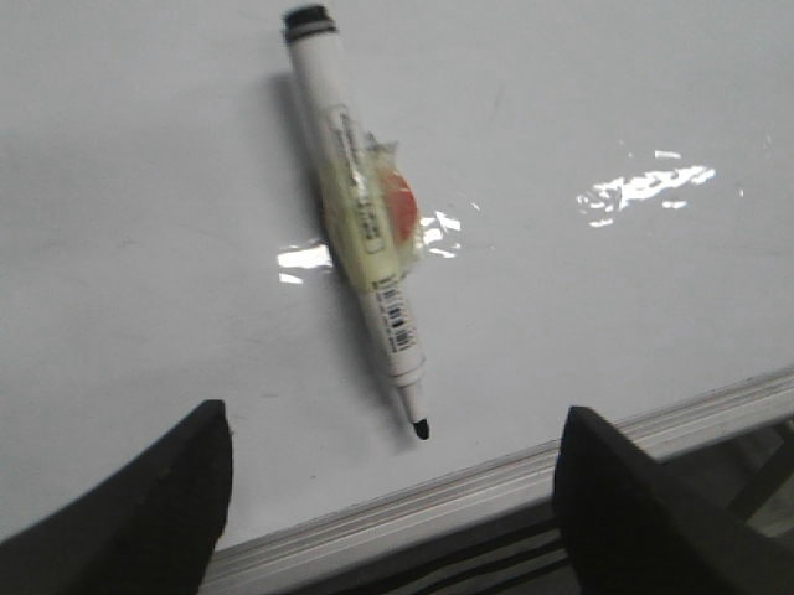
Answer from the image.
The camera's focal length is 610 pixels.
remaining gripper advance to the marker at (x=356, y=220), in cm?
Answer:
8.1 cm
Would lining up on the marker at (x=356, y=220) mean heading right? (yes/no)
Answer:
no
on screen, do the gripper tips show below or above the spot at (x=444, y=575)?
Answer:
above
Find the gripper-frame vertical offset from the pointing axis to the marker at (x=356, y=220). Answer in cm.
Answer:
up 2.2 cm
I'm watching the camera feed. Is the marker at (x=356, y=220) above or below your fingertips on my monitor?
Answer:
above
